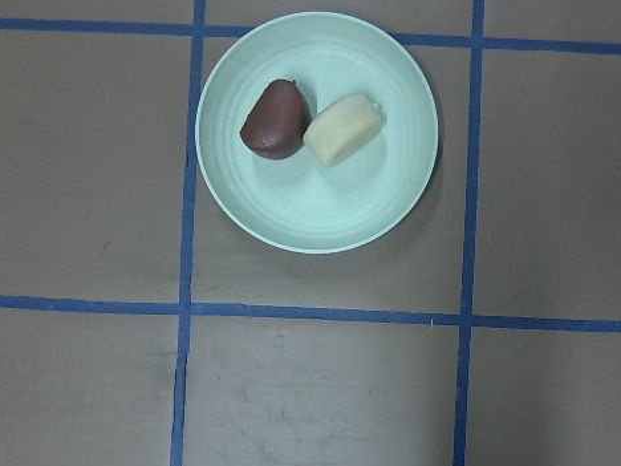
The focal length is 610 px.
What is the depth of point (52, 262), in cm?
52.9
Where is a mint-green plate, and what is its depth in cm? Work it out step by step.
Position in the image: (295, 203)
Opposite edges: (197, 132), (437, 132)
Span in pixels = 437 − 197 = 240 px
Physical span ≈ 19.8 cm
Depth = focal length × physical span ÷ span in pixels = 610 × 19.8 ÷ 240 = 50.3 cm
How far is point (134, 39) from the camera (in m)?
0.530
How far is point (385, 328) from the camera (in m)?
0.528
